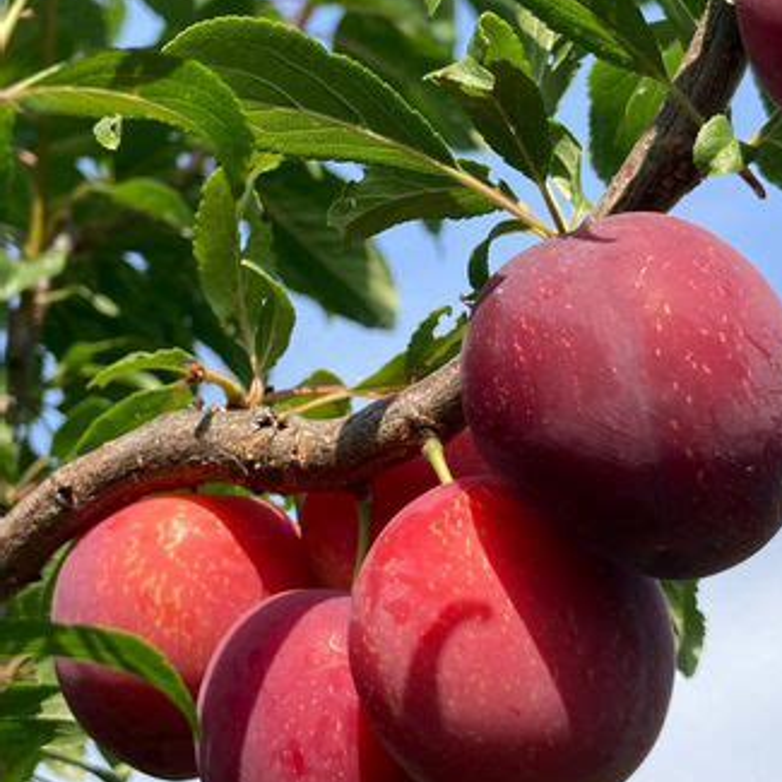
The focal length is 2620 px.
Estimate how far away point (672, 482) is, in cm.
35.3
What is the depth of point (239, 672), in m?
0.396
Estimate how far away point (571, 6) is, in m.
0.390
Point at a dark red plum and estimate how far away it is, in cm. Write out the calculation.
Location: (646, 393)
Opposite edges: (520, 258), (775, 532)
Size in pixels = sqrt((775 - 520)^2 + (532 - 258)^2) = 374 px
Real size ≈ 5.1 cm
Depth = focal length * real size / size in pixels = 2620 * 5.1 / 374 = 35.7 cm
